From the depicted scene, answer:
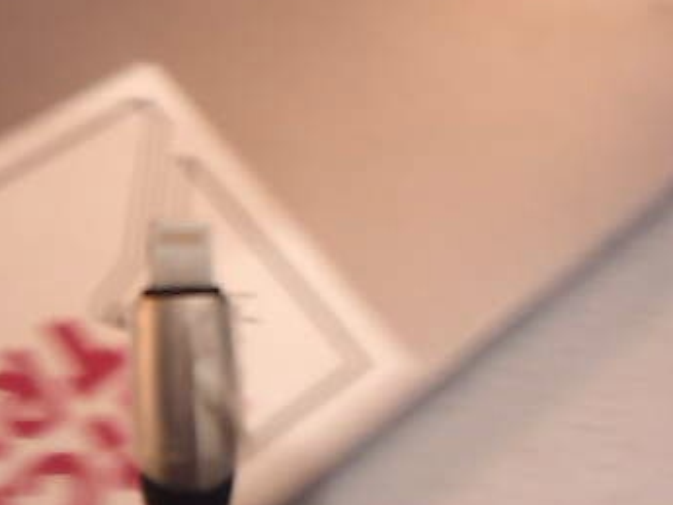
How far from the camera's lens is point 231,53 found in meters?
0.197

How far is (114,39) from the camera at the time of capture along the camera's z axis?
196 mm

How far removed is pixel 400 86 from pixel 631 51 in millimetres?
55

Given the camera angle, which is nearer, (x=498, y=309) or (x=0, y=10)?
(x=498, y=309)

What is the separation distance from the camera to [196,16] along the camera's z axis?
0.201 meters

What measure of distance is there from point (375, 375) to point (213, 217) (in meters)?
0.045

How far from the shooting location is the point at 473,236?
0.592ft

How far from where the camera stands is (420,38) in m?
0.204

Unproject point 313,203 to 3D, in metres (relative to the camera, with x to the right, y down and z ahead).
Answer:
(-0.005, -0.010, 0.181)

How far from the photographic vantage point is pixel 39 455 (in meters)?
0.152

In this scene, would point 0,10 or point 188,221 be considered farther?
point 0,10

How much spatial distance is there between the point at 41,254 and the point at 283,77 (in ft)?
0.215

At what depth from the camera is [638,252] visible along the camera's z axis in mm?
205

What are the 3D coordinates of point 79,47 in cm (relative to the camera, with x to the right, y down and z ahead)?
(-5.7, -4.6, 19.4)

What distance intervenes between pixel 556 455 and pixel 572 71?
85 millimetres

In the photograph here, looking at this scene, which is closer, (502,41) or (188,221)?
(188,221)

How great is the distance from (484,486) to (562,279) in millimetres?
44

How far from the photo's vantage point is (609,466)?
0.181 metres

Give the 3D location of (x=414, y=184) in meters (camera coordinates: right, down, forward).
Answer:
(0.016, -0.014, 0.185)

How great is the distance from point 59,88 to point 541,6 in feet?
0.370

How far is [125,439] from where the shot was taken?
6.09 inches
